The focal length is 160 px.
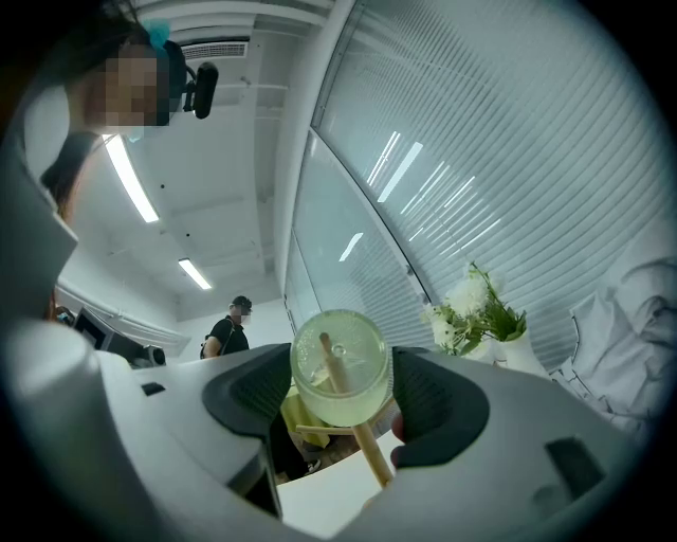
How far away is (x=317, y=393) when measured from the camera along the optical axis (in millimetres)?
72

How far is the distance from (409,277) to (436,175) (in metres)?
0.328

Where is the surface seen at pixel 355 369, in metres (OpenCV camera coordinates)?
(0.008, 0.056, 0.078)

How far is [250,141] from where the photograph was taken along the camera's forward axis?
1.531 metres

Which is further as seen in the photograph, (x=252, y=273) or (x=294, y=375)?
(x=252, y=273)

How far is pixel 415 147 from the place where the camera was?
39.7 centimetres

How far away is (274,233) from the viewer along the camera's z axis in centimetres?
305.9

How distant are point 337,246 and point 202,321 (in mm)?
4425

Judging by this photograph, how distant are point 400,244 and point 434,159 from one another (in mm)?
290

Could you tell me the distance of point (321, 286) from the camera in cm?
133.0

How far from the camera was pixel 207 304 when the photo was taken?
3.449 meters

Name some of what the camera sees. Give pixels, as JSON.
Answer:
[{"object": "slim wooden peg", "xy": [365, 445]}]

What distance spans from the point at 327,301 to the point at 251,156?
2.118m

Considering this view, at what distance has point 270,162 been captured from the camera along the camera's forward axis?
1.935 metres

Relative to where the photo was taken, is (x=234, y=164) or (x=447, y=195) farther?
(x=234, y=164)

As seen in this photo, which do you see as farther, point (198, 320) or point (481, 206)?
point (198, 320)

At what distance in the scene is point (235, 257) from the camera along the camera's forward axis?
3.263 metres

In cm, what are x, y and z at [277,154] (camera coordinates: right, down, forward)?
(-84.7, -152.2, 179.9)
